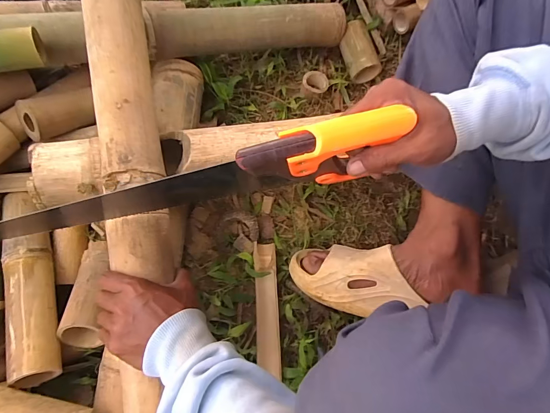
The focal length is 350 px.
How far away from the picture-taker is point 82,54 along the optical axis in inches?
20.79

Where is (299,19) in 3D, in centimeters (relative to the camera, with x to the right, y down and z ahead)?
(4.1, -32.3, 62.6)

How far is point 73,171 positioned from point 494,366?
0.450 metres

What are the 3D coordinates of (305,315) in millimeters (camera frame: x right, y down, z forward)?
(48, 173, 545)

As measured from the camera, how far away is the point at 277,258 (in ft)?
1.874

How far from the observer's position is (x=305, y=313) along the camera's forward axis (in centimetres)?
54.5

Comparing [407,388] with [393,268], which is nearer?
[407,388]

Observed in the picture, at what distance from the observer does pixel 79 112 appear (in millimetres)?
530

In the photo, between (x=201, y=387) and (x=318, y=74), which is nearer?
(x=201, y=387)

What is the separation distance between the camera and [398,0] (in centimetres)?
64.8

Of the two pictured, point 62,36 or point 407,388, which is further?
point 62,36

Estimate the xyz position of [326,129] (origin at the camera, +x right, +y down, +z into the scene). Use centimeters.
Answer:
(4.2, -6.2, 29.1)

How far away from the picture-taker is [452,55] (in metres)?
0.438

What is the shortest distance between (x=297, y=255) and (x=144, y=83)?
1.043 feet

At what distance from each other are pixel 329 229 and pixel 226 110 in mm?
287

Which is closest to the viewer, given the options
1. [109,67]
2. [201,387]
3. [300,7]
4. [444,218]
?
[201,387]

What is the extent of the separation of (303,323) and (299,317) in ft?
0.039

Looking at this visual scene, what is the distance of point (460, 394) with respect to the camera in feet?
0.501

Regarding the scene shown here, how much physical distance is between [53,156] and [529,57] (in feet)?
1.646

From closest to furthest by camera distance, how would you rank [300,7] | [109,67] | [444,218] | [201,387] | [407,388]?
1. [407,388]
2. [201,387]
3. [109,67]
4. [444,218]
5. [300,7]

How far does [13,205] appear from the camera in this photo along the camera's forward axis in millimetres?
499

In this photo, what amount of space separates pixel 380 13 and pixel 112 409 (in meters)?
0.793

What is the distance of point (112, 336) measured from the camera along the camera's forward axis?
34.3 cm
